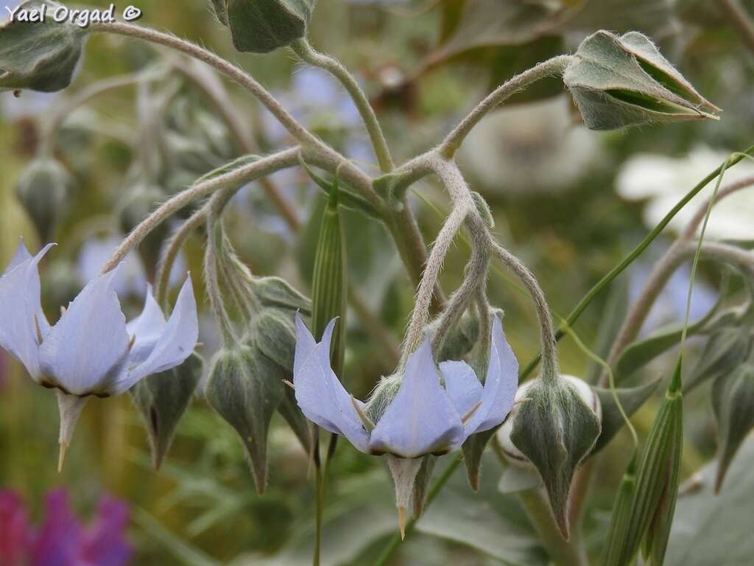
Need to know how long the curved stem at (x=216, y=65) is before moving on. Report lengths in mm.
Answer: 29 mm
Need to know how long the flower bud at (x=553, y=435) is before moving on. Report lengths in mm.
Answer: 16 mm
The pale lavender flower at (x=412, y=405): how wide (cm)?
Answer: 2.0 cm
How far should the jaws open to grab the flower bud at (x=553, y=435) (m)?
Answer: 0.010 m
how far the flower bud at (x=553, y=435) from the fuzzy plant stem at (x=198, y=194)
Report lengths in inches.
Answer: 1.8 in
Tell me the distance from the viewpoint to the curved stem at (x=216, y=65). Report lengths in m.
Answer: 0.165 m
